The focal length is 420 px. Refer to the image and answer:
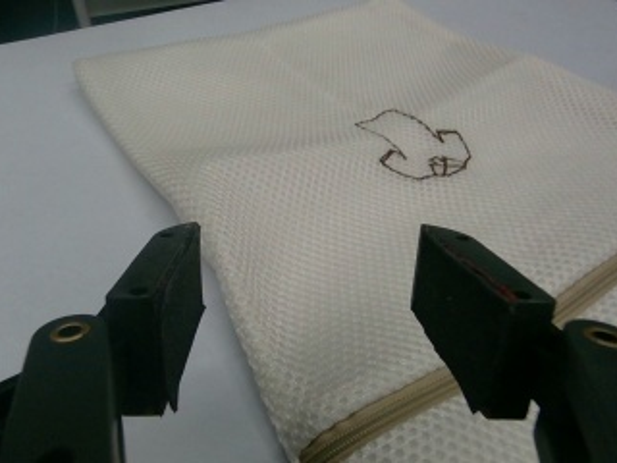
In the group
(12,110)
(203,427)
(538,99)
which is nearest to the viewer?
(203,427)

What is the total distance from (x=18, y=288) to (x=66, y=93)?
163mm

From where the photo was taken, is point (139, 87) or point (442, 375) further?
point (139, 87)

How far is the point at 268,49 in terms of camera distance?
0.33m

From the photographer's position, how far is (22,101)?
0.26m

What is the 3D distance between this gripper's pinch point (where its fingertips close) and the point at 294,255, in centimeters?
7.9

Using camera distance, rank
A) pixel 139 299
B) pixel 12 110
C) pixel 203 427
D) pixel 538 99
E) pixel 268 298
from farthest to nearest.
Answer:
pixel 538 99 → pixel 12 110 → pixel 268 298 → pixel 203 427 → pixel 139 299

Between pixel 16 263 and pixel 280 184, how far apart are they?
131 mm

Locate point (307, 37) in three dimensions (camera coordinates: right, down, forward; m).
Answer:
(-0.002, -0.161, 0.348)

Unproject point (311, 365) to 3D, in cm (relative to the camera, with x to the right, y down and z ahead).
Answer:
(0.1, 4.9, 15.4)

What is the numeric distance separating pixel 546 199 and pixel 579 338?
0.616 feet

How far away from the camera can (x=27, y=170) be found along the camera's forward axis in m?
0.22

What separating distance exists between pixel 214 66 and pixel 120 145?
0.11 meters

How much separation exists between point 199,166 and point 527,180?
181mm

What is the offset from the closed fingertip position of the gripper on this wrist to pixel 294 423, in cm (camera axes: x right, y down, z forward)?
(-0.3, 5.6, 2.5)

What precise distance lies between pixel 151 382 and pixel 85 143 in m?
0.21

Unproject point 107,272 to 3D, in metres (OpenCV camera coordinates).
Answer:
(-0.090, 0.018, 0.178)

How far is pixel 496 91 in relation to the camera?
307 mm

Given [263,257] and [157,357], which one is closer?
[157,357]

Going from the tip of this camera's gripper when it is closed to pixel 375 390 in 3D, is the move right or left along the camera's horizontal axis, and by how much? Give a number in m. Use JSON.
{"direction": "right", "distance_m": 0.023}

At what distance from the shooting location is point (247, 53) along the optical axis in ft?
1.07

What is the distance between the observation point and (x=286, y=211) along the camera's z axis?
8.29 inches

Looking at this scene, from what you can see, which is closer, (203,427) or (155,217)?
(203,427)

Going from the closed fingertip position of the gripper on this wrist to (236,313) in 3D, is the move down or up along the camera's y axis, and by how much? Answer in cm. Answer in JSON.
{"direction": "down", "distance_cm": 2.6}

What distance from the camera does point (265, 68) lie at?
311 millimetres

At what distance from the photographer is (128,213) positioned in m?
0.20

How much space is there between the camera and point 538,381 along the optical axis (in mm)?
74
